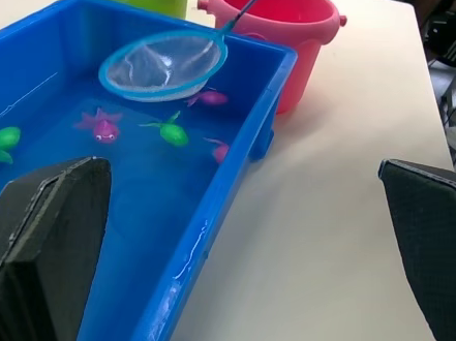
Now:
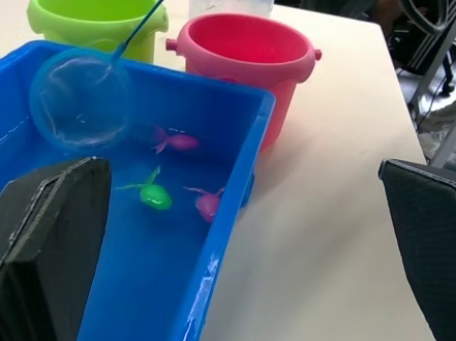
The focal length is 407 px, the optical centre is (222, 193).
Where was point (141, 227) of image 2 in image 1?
[164, 167]
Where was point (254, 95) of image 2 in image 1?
[277, 51]
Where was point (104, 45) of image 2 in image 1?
[140, 1]
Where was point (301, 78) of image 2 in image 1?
[325, 39]
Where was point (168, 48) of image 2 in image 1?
[199, 6]
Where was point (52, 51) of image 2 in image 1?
[92, 4]
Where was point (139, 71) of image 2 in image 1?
[171, 26]
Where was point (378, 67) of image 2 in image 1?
[407, 45]
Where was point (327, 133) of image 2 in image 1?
[348, 102]
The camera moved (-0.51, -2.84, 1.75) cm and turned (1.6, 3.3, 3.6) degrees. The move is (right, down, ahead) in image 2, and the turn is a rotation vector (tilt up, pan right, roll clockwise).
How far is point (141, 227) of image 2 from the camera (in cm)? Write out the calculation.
Same point in image 1: (164, 167)
Lens distortion: small
Without the rotation = (164, 167) rotated by (-1.6, -3.3, -3.6) degrees = (139, 183)
Disparity in y = 183 - 227 = -44 px
Pixels from centre = 183 - 193 = -10 px
Depth = (focal length · move down - pixels from centre · move ahead) / disparity = (407 · (-2.84) - (-10) · 1.75) / (-44) = (-1155.88 - (-17.5)) / (-44) = -1138.38 / (-44) = 25.9 cm
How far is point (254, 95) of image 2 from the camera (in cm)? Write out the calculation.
Same point in image 1: (277, 51)
Lens distortion: small
Without the rotation = (277, 51) rotated by (-1.6, -3.3, -3.6) degrees = (244, 62)
Disparity in y = 62 - 95 = -33 px
Pixels from centre = 62 - 193 = -131 px
Depth = (focal length · move down - pixels from centre · move ahead) / disparity = (407 · (-2.84) - (-131) · 1.75) / (-33) = (-1155.88 - (-229.25)) / (-33) = -926.63 / (-33) = 28.1 cm
